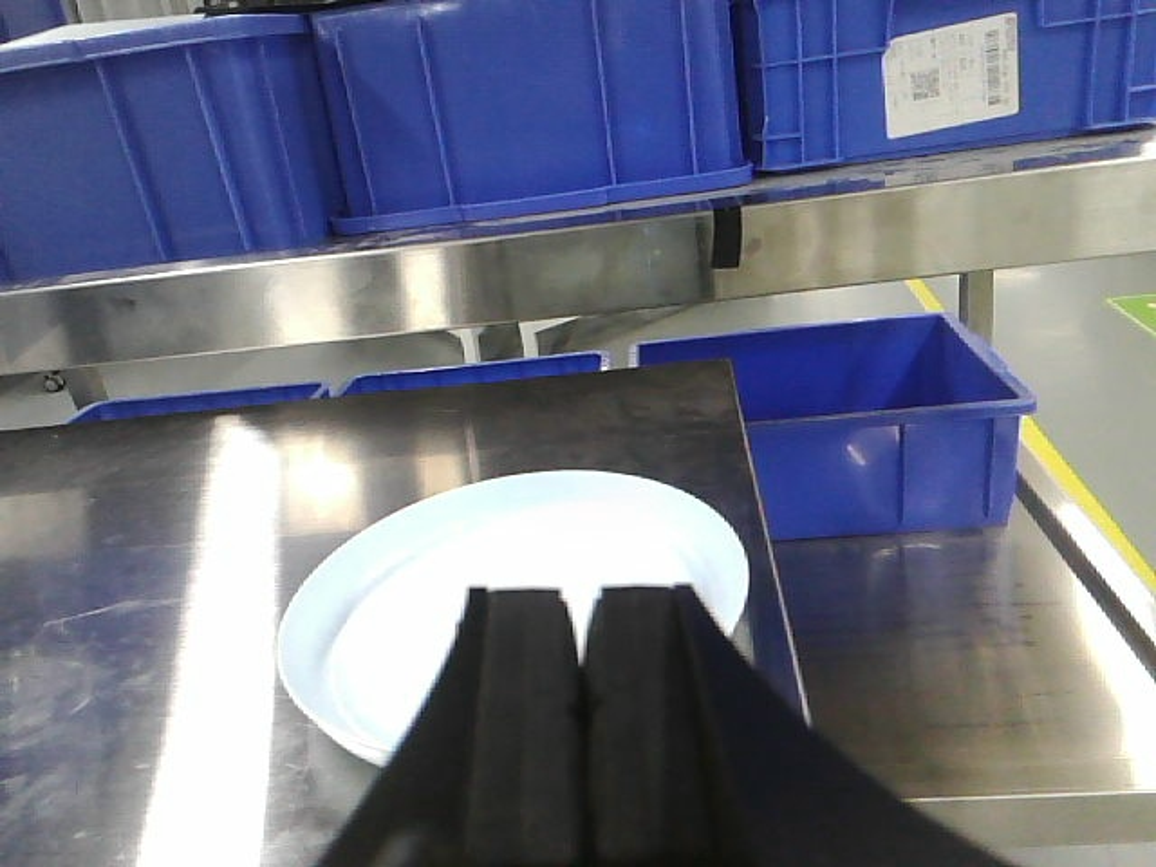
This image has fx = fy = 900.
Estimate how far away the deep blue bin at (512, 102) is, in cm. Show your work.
True size ≈ 32.6 cm
Endpoints: (333, 121), (733, 79)
Size in pixels = sqrt((733 - 333)^2 + (121 - 79)^2) = 402 px
Distance from the camera = focal length * true size / size in pixels = 900 * 32.6 / 402 = 73.0 cm
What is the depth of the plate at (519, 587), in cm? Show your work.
True size ≈ 18.3 cm
Endpoints: (282, 677), (717, 513)
Size in pixels = sqrt((717 - 282)^2 + (677 - 513)^2) = 465 px
Distance from the camera = focal length * true size / size in pixels = 900 * 18.3 / 465 = 35.4 cm
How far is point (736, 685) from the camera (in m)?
0.092
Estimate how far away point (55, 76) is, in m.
0.644
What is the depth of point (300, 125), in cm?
71.1
